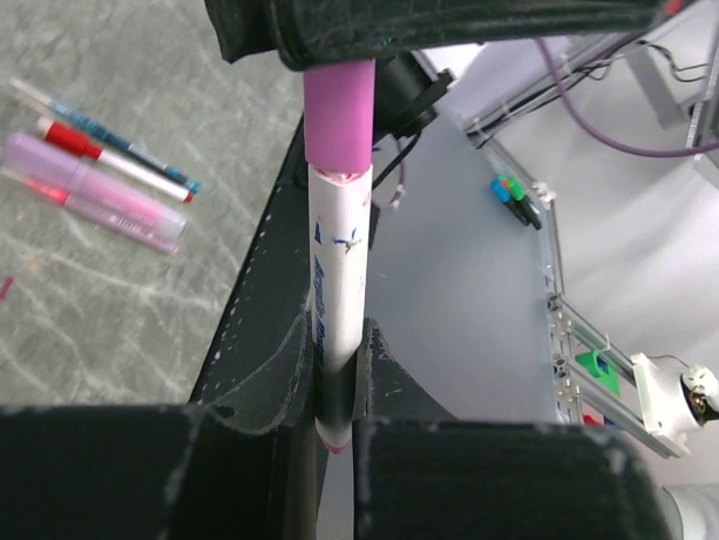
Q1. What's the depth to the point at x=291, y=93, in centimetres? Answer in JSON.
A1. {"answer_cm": 52.3}

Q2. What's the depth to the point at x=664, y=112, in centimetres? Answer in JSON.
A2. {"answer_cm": 69.8}

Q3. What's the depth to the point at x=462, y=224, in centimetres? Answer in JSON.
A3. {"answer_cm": 66.8}

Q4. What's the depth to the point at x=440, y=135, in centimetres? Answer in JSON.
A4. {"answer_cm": 72.5}

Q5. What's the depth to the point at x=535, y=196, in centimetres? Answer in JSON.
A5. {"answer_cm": 90.8}

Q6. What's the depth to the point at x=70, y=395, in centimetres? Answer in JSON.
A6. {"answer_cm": 27.5}

